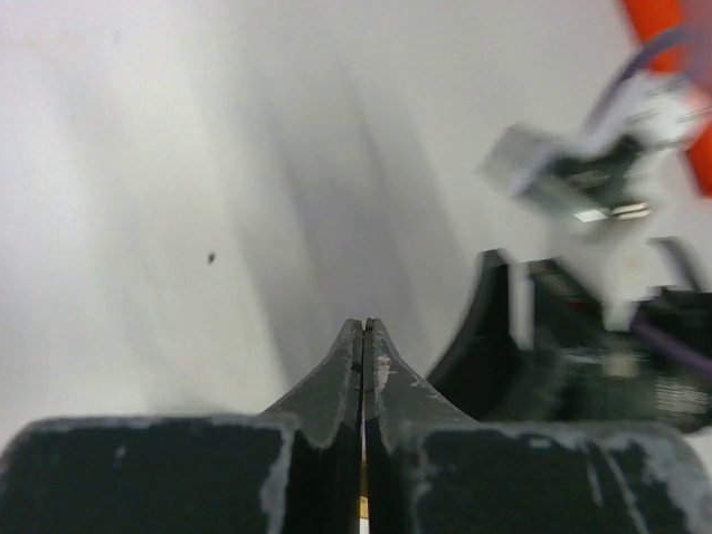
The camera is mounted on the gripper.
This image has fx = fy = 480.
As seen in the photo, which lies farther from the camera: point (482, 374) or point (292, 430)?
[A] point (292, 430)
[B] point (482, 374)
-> B
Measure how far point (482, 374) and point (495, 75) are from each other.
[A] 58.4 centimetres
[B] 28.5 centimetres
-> B
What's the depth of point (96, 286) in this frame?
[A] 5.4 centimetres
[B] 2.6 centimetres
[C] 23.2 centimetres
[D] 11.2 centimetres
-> C
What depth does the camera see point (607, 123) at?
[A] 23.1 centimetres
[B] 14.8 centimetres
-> B
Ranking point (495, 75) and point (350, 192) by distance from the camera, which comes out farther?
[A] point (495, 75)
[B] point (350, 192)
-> A
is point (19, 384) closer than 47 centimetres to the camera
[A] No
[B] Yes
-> B
